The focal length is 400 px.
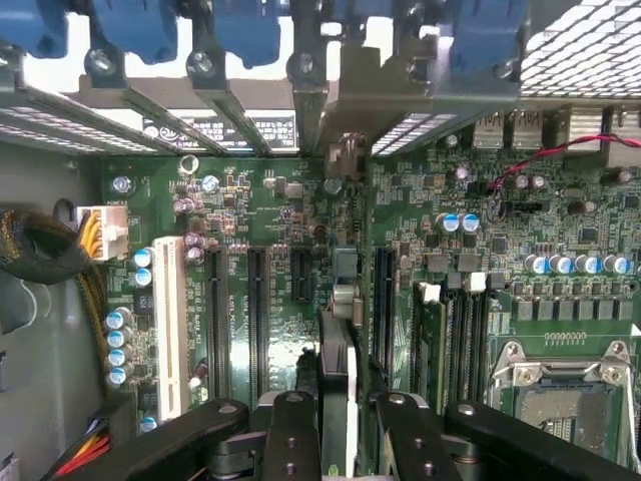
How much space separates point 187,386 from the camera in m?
0.191

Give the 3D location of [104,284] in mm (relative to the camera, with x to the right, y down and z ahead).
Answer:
(-104, 19, 190)

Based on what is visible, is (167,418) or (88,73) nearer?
(88,73)

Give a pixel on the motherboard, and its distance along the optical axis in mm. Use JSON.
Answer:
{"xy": [270, 210], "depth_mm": 190}

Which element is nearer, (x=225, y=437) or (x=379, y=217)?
(x=225, y=437)

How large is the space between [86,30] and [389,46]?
0.059m

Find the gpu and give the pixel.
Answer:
[338,376]

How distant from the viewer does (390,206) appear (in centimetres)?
19.1

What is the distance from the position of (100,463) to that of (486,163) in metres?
0.187

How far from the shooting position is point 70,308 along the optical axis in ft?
0.573

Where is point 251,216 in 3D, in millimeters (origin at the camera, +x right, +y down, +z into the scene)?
(-33, -14, 190)

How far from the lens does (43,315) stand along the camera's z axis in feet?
0.489

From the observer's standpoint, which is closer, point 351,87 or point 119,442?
point 351,87

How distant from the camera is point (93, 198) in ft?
0.611

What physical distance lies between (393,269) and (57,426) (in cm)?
16.1

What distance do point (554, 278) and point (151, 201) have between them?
20.2cm

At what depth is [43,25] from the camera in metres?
0.067

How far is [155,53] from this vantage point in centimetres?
7.2

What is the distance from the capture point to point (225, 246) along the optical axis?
19.0cm
